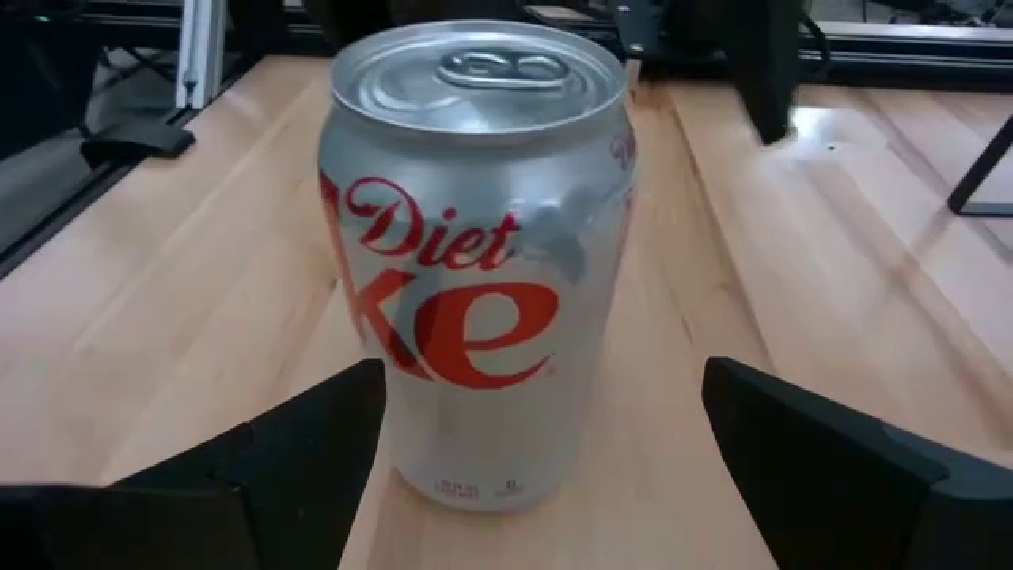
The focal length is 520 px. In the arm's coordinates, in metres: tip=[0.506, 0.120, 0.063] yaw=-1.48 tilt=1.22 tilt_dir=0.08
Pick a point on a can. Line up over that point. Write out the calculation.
Can: pixel (474, 252)
Spot straight below the gripper: (552, 374)
Gap right in the picture ≈ -0.016 m
Gap up in the picture ≈ 0.001 m
Picture right, in the arm's axes = (cos(yaw), sin(yaw)) = (cos(-1.48), sin(-1.48)) = (0.091, -0.996)
Picture up, in the arm's axes = (-sin(yaw), cos(yaw)) = (0.996, 0.091)
Move = gap right · picture right + gap up · picture up = -0.016 · (0.091, -0.996) + 0.001 · (0.996, 0.091) = (0.000, 0.016) m
New position = tip + move = (0.506, 0.120) + (0.000, 0.016) = (0.506, 0.136) m
Length of the move = √(0.000² + 0.016²) = 0.016 m
Already lined up (within 0.02 m)? 0.016 < 0.02, so yes
